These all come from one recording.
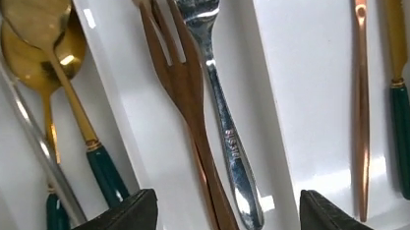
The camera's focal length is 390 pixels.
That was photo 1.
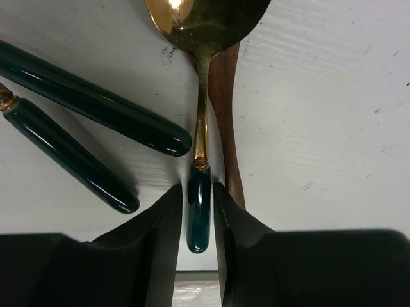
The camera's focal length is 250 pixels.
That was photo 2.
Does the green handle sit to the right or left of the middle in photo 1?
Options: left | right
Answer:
right
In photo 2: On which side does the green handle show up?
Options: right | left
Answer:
left
